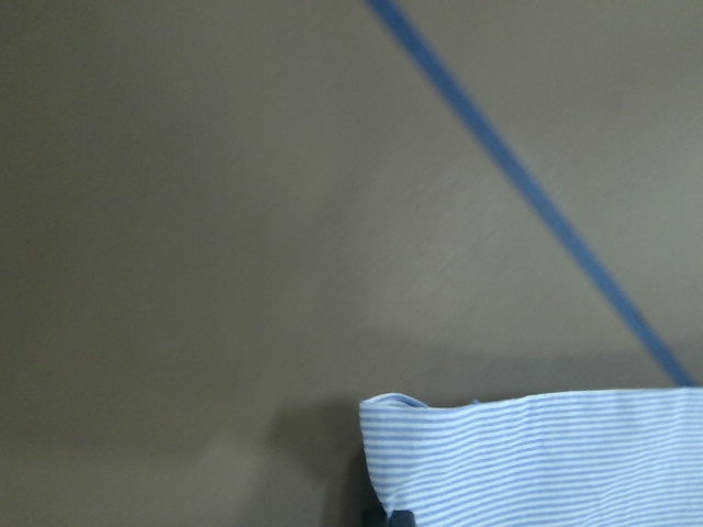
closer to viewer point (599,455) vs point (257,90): point (257,90)
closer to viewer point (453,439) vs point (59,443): point (59,443)
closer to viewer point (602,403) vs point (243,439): point (243,439)
